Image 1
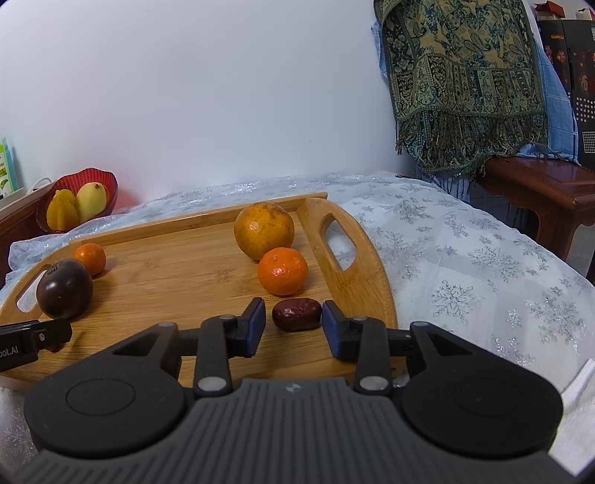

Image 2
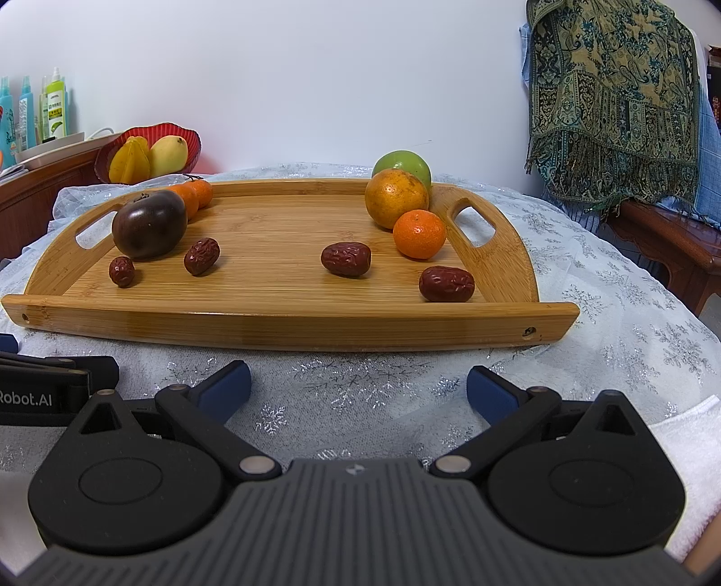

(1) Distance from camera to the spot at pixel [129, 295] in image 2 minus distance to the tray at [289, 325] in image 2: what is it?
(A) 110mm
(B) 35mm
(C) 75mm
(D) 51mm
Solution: (B) 35mm
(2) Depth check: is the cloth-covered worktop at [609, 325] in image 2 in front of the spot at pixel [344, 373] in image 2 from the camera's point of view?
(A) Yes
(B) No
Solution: (B) No
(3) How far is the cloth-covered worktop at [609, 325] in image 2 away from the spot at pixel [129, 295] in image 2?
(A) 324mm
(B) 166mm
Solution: (A) 324mm
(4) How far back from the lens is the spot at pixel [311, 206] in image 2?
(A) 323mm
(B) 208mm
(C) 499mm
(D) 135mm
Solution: (A) 323mm
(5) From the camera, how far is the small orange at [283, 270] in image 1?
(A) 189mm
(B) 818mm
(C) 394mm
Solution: (A) 189mm
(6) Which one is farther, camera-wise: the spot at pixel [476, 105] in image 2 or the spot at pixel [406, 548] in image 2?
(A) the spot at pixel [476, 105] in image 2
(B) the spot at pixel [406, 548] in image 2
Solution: (A) the spot at pixel [476, 105] in image 2
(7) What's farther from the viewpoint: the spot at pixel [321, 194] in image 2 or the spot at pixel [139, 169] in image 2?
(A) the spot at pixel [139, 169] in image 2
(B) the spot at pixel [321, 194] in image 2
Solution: (A) the spot at pixel [139, 169] in image 2
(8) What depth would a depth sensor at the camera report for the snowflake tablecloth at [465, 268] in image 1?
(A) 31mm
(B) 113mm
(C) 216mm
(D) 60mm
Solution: (C) 216mm
